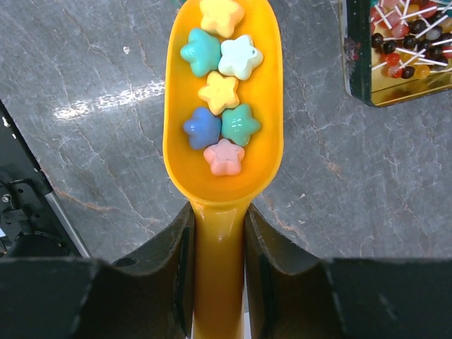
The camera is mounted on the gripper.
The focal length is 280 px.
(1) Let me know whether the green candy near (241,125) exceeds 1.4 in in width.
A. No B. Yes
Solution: A.
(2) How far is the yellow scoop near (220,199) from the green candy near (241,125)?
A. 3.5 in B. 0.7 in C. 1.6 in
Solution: C.
